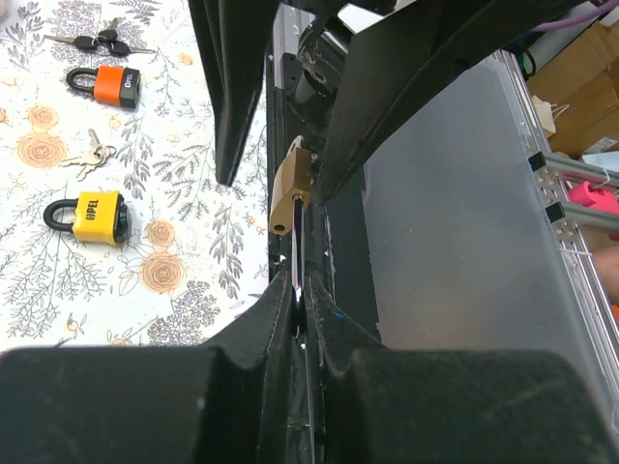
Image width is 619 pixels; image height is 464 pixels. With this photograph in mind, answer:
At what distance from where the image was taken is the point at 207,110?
0.47 meters

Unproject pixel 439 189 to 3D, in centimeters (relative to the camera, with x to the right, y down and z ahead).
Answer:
(21.0, -7.0, 57.9)

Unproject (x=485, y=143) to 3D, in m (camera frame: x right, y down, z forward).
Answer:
(0.329, -0.165, 0.676)

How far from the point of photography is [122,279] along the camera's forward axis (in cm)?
35.4

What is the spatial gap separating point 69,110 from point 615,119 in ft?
6.90

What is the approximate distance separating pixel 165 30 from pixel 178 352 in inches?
22.27

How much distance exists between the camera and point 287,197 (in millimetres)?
154

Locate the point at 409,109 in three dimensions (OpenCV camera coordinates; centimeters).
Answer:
(3.9, -4.6, 13.8)

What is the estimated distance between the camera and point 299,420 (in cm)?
36.6

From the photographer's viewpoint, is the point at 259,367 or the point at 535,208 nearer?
the point at 259,367

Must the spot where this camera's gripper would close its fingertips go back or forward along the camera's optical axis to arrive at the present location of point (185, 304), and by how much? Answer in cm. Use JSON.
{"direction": "forward", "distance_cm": 21.7}

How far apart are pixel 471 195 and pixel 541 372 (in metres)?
0.63

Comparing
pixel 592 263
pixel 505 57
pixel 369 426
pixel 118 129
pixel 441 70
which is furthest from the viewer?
pixel 505 57

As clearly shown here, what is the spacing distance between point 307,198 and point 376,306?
12.76 inches

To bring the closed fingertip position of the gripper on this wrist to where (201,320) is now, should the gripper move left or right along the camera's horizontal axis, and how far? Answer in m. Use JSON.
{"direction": "left", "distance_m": 0.096}

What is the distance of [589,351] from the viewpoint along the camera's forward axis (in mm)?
566

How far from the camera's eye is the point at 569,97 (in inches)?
73.45

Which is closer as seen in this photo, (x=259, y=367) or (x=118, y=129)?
(x=259, y=367)

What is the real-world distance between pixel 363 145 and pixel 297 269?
56mm

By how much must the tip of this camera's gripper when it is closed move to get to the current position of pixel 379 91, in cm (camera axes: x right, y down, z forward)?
(3.0, -7.1, -1.0)

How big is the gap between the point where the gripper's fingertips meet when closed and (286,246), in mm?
290

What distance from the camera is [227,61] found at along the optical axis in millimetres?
116

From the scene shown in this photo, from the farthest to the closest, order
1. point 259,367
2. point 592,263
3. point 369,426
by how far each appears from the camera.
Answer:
1. point 592,263
2. point 259,367
3. point 369,426

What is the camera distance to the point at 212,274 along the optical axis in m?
0.39

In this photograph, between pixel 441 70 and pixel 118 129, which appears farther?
pixel 118 129

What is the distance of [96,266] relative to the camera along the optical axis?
34.9cm

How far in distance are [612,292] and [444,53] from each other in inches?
30.47
